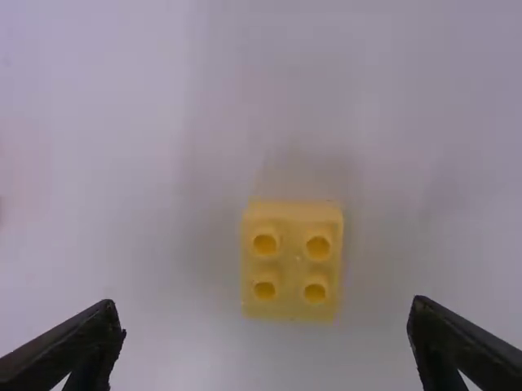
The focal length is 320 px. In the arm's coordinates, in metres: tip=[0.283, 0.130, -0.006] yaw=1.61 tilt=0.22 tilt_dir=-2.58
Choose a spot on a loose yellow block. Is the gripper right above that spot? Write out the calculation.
Loose yellow block: at (292, 261)
Going straight down, the gripper lands at: (267, 299)
Error right in the picture ≈ 0.008 m
Error up in the picture ≈ 0.013 m
Picture right, in the arm's axes = (cos(yaw), sin(yaw)) = (cos(1.61), sin(1.61)) = (-0.039, 0.999)
Picture up, in the arm's axes = (-sin(yaw), cos(yaw)) = (-0.999, -0.039)
Move = error right · picture right + error up · picture up = 0.008 · (-0.039, 0.999) + 0.013 · (-0.999, -0.039) = (-0.013, 0.007) m
New position = tip + move = (0.283, 0.130) + (-0.013, 0.007) = (0.270, 0.137) m
Distance to move = √((-0.013)² + 0.007²) = 0.015 m
Lined up (within 0.02 m)? 0.015 < 0.02, so yes
